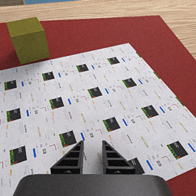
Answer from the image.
Query: Sideways, where's the sheet of paper near <72, 110> compared to the fingertips (cm)? Count right as positive.
Result: -2.5
Query: How big a vertical shift, in the gripper's own frame, aims the gripper at the block near <28, 40> (cm)? Positive means up.
Result: +9.2
Query: Vertically, in the tool's frame, how far is it from the tool tip's line to the sheet of paper near <72, 110> (cm)? Count up as positive.
Result: +1.7
